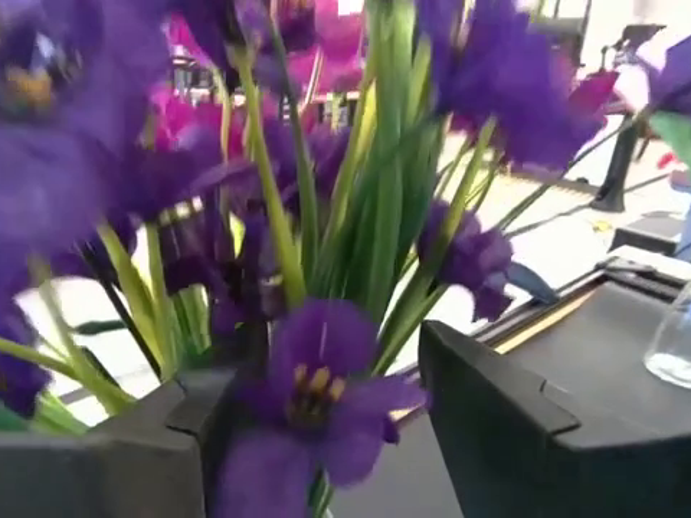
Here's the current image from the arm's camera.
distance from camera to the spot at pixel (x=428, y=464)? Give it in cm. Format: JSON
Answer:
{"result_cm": 36.6}
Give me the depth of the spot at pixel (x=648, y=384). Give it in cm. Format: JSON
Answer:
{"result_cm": 47.1}
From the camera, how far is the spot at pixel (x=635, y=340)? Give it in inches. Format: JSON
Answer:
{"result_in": 21.4}
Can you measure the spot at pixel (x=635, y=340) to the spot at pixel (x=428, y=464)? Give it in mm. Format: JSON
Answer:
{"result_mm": 321}
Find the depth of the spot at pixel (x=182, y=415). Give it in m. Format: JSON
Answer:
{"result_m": 0.061}
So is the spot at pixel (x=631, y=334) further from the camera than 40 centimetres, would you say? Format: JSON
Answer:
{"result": true}
